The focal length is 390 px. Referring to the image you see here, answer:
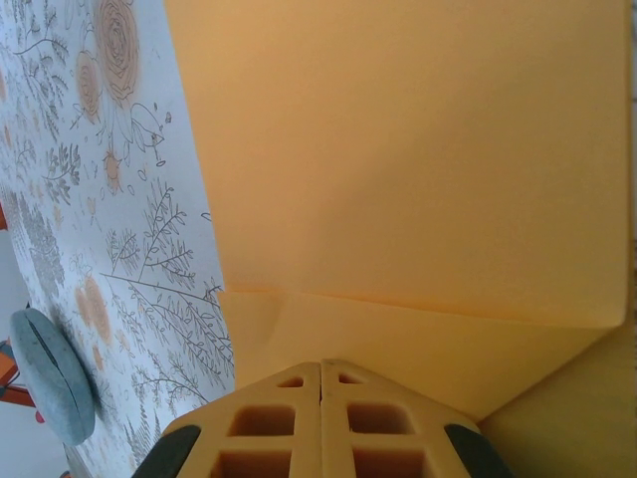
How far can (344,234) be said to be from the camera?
0.080 meters

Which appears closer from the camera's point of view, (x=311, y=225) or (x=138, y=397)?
(x=311, y=225)

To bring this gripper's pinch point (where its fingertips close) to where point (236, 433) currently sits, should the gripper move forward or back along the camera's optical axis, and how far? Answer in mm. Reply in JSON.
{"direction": "back", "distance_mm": 26}

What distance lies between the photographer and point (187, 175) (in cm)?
12.3

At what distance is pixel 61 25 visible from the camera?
0.582ft

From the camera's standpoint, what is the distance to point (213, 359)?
0.460 feet

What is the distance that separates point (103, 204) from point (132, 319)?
0.194 ft

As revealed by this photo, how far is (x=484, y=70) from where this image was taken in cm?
5.4

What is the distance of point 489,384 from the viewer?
0.210 feet

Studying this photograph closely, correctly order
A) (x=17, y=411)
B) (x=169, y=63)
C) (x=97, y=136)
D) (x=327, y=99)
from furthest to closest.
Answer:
(x=17, y=411) > (x=97, y=136) > (x=169, y=63) > (x=327, y=99)

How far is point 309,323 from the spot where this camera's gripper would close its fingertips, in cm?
1.4

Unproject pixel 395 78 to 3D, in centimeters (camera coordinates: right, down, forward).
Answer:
(1.2, -2.6, 6.4)

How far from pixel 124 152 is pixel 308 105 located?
0.354 ft

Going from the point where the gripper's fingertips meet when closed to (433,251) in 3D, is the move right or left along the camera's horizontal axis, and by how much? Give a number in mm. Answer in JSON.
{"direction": "right", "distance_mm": 19}

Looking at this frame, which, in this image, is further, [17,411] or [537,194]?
[17,411]

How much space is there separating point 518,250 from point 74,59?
201 mm

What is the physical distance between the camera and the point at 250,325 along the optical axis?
4.45 inches

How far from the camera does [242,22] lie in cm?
8.8

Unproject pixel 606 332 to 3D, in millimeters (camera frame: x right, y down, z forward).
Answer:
(38, 12, 51)

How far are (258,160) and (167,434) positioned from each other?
0.060m

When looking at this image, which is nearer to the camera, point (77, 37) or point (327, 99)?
point (327, 99)

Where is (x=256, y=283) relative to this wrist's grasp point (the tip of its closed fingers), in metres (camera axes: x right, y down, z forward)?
(-0.018, -0.022, 0.013)

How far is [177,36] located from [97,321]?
0.214 meters

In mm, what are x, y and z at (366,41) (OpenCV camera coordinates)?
(8, -33, 66)

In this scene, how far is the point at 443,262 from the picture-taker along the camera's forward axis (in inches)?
2.57

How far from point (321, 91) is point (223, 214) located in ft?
0.166

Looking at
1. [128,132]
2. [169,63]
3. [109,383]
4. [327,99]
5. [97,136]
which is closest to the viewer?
[327,99]
